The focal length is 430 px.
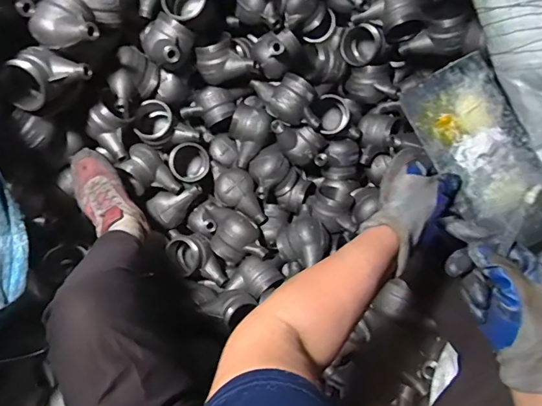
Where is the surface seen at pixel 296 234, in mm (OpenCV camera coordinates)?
(48, 60, 824)

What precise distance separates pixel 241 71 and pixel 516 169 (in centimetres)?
49.9

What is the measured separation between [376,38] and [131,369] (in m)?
0.74

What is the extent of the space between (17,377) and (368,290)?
56.8 cm

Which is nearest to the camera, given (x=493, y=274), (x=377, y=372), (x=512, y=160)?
(x=493, y=274)

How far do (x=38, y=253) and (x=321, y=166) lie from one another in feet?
1.86

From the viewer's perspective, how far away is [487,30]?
0.63 metres

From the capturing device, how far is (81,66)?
654 mm

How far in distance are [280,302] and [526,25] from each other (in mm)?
503

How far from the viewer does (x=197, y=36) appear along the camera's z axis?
794 millimetres

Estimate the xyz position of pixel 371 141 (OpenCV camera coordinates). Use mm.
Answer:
(211, -130, 924)

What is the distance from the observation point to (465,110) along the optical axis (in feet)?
1.76

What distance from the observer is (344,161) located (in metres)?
0.93

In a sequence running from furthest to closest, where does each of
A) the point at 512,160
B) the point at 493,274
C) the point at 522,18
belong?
the point at 522,18 > the point at 512,160 > the point at 493,274

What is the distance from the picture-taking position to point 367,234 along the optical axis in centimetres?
43.9

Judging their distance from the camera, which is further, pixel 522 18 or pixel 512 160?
pixel 522 18

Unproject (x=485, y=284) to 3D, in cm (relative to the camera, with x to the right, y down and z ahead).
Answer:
(21.9, 8.4, 45.4)

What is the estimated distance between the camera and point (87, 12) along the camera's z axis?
0.66 meters

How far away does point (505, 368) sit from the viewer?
43.5 cm

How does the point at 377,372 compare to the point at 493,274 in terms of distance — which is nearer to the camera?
the point at 493,274

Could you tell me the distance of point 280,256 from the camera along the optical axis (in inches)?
34.17

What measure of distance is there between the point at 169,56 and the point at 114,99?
5.01 inches
